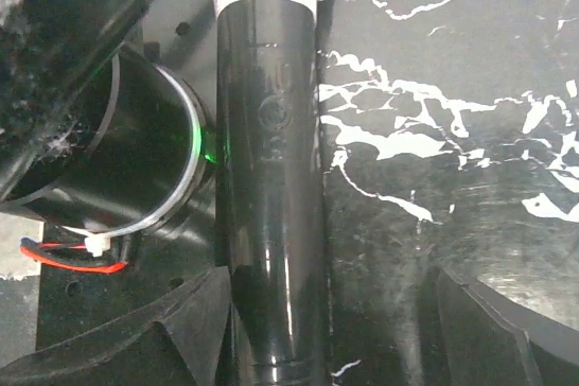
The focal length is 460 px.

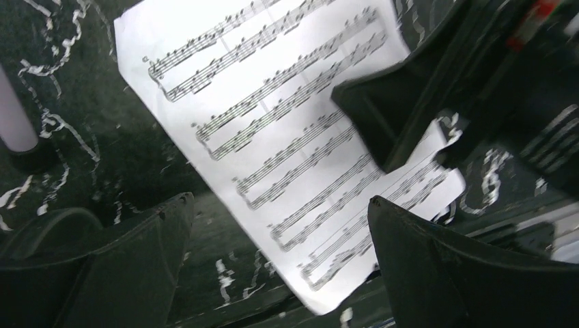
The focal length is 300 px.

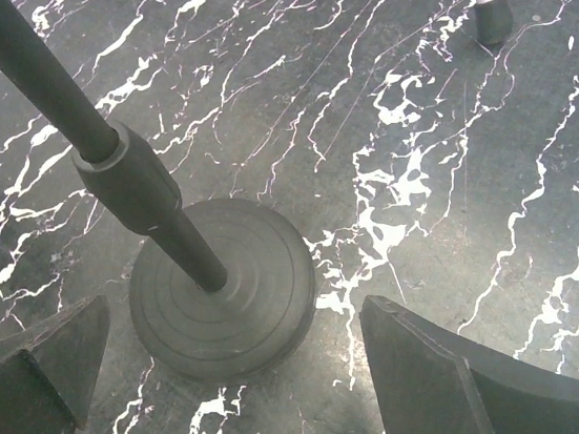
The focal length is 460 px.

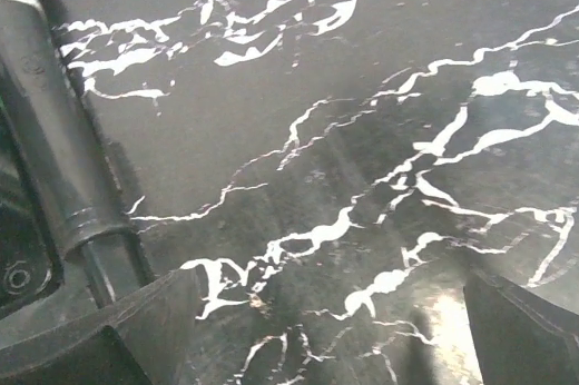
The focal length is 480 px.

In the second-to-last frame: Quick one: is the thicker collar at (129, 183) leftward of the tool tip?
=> yes
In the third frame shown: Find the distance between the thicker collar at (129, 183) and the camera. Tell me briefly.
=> The z-distance from the camera to the thicker collar at (129, 183) is 5.9 inches.
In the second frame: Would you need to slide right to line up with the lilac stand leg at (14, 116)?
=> no
